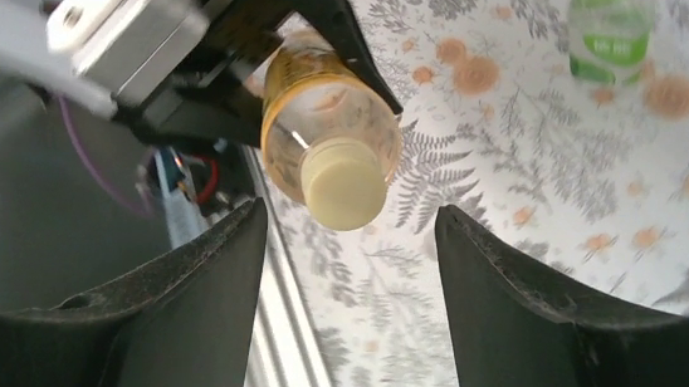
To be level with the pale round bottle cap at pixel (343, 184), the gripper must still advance 0.023 metres.
